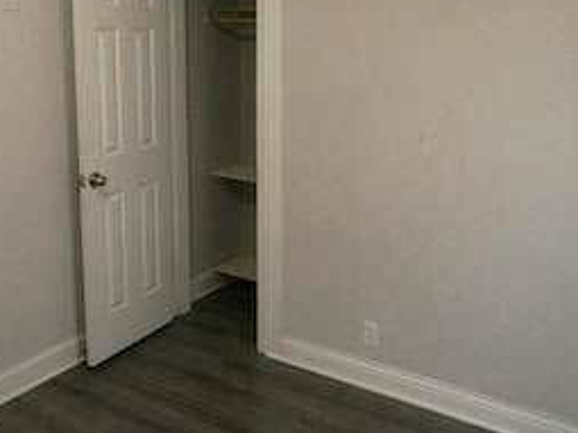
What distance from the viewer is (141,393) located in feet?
10.1

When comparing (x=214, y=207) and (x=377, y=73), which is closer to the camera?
(x=377, y=73)

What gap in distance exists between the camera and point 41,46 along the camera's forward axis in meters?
2.85

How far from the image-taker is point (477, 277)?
2.70m

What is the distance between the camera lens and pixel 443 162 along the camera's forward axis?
104 inches

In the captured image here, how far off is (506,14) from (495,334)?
1303mm

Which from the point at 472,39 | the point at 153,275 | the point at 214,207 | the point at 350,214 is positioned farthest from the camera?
the point at 214,207

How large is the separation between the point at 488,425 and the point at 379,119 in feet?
4.49

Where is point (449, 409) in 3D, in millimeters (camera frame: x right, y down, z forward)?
(704, 817, 2902)

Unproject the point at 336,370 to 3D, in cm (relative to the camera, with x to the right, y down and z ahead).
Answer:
(23, 72, 320)

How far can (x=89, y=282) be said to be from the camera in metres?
3.13

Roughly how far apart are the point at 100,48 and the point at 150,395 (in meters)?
1.64

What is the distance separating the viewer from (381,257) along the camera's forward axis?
2927 millimetres

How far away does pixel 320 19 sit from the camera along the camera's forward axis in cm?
279

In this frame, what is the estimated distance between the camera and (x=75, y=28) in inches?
111

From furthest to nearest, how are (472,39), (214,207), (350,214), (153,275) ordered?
(214,207)
(153,275)
(350,214)
(472,39)

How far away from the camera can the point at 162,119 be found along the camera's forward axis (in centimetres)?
343

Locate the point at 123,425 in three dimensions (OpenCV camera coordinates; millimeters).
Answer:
(-698, 859, 2834)

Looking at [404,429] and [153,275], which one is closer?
[404,429]

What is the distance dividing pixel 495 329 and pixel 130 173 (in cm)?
189

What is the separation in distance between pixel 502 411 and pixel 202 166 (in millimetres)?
2201

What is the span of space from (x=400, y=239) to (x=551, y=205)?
0.67 meters

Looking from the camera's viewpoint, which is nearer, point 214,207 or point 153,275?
point 153,275
